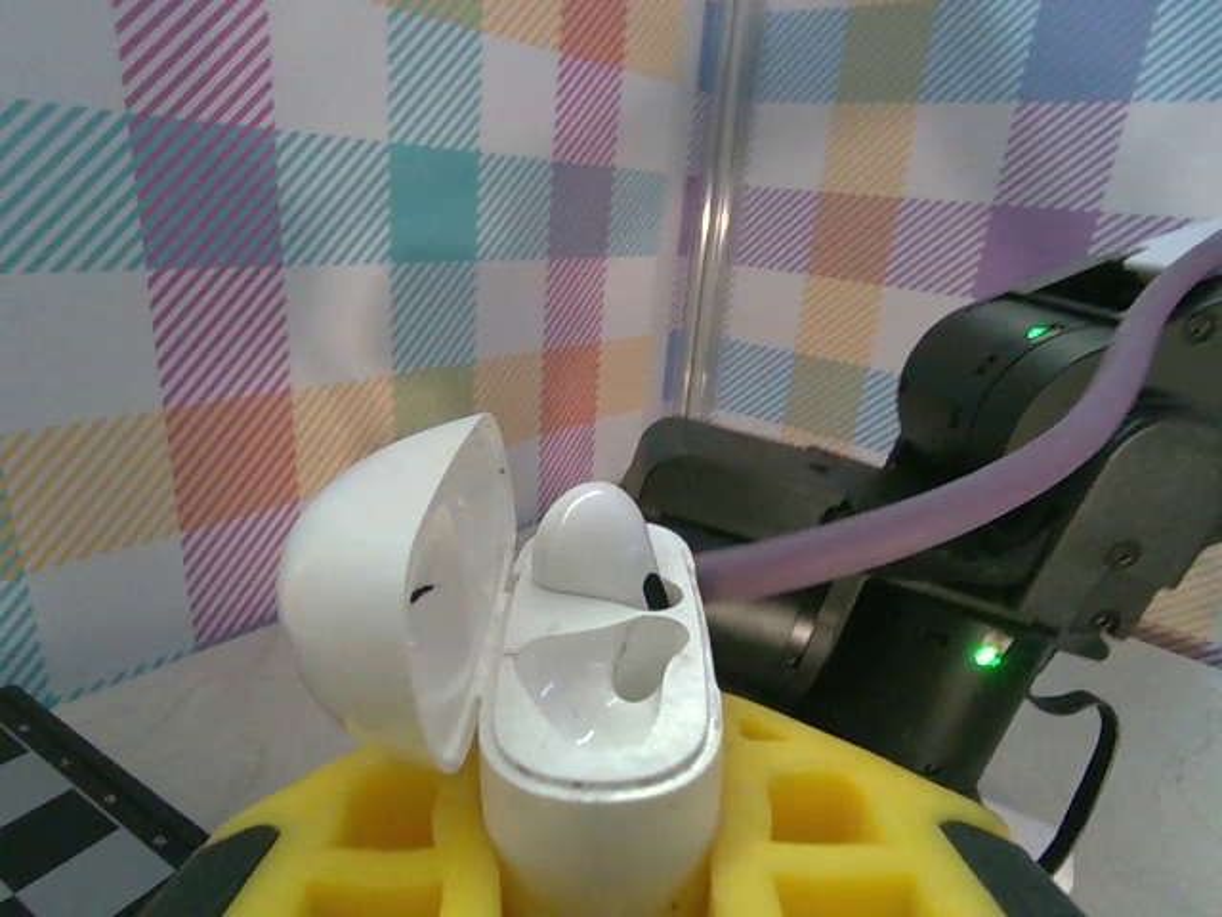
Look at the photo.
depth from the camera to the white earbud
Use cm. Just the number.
7.7
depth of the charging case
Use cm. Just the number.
5.7
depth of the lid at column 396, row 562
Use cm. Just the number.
5.4
